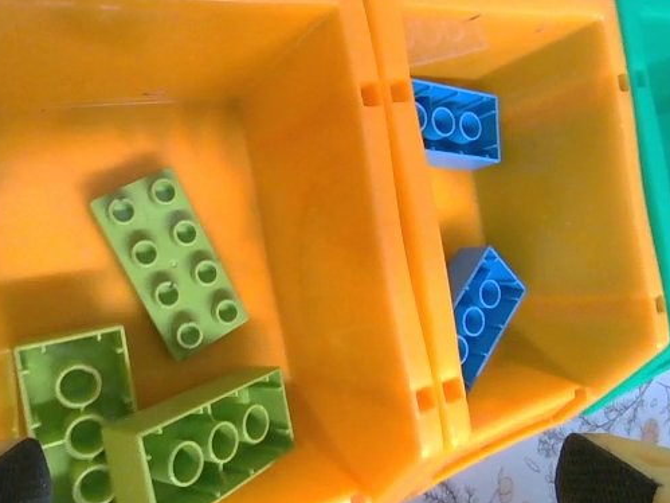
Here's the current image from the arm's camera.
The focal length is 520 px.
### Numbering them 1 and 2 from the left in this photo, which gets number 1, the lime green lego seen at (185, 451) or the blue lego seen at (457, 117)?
the lime green lego

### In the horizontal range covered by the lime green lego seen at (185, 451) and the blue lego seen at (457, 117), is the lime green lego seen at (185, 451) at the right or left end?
left

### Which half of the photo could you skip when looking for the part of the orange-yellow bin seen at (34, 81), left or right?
right

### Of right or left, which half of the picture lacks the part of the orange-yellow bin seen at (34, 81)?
right

